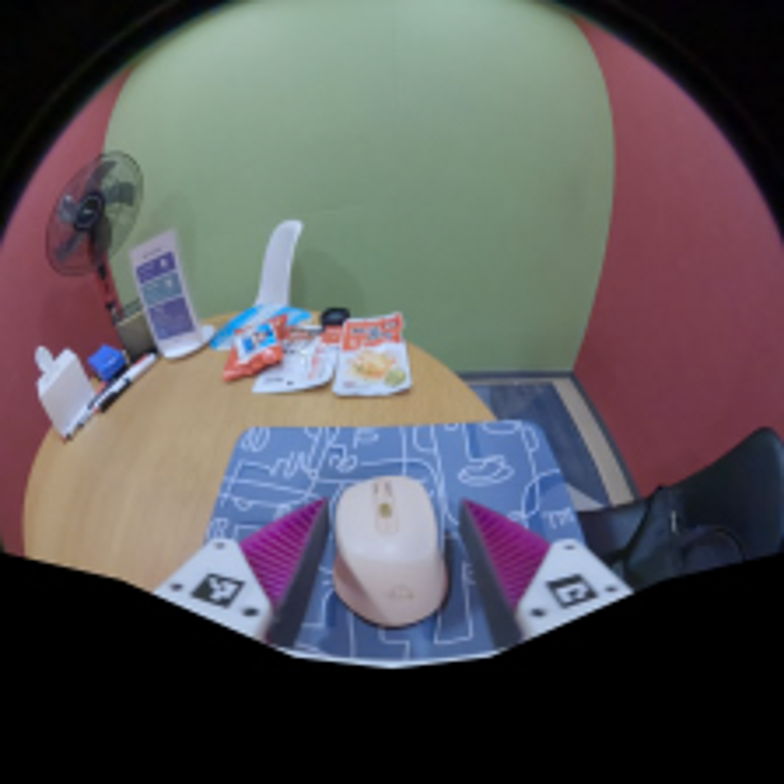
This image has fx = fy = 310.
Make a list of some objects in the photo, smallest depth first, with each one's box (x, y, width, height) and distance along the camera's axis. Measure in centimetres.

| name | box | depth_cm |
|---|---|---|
| beige computer mouse | [332, 476, 116, 150] | 15.4 |
| blue mouse pad | [206, 420, 378, 245] | 25.0 |
| white sign stand | [130, 231, 84, 129] | 31.6 |
| orange snack bag | [224, 315, 63, 67] | 35.4 |
| white curved plastic stand | [256, 220, 48, 84] | 79.0 |

